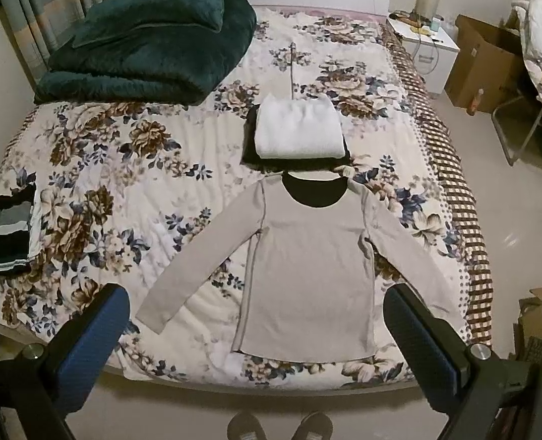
1. How far is the spot at pixel column 447, row 137 from me, looking through this camera? Measure in cm.
95.5
2. The spot at pixel column 305, row 70 or the spot at pixel column 14, row 263, farther from camera?
spot at pixel column 305, row 70
3. Tell me how far into the scene the spot at pixel column 33, row 42 sits, measured from the camera. Measure in cm.
91.7
4. Is the spot at pixel column 274, row 249 nearer the camera than the spot at pixel column 489, row 167 is? Return a boolean.
true
5. how far is the spot at pixel column 447, row 137 from the spot at pixel column 33, row 42 in real life
Measure in cm.
182.1
6. Say the depth of the spot at pixel column 299, row 215. Measure in cm.
78.6
